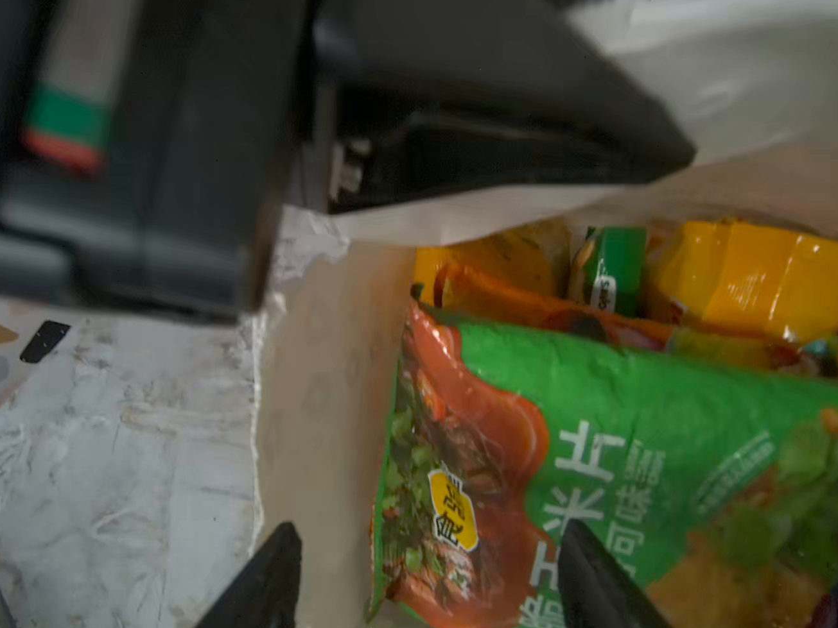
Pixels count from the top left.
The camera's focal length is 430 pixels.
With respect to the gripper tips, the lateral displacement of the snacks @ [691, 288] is ten centimetres right.
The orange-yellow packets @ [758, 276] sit fourteen centimetres from the gripper's fingertips.
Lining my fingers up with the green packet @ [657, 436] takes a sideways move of six centimetres right.
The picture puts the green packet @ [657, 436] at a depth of eleven centimetres.
